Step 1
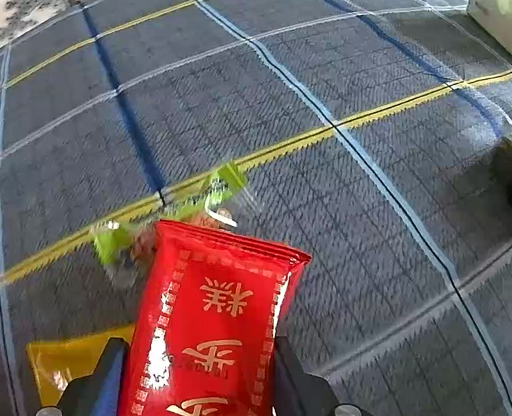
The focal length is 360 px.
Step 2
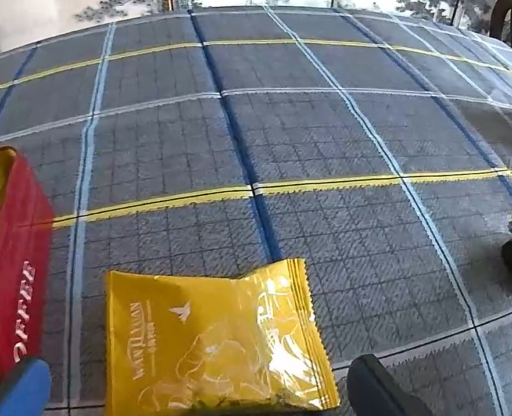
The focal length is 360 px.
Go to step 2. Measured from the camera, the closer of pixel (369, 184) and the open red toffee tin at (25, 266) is the open red toffee tin at (25, 266).
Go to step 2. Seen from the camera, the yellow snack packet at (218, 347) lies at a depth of 12.9 cm.
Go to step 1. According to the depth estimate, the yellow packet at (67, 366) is 11.6 cm from the camera.
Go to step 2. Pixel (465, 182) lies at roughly 23.7 cm from the camera.
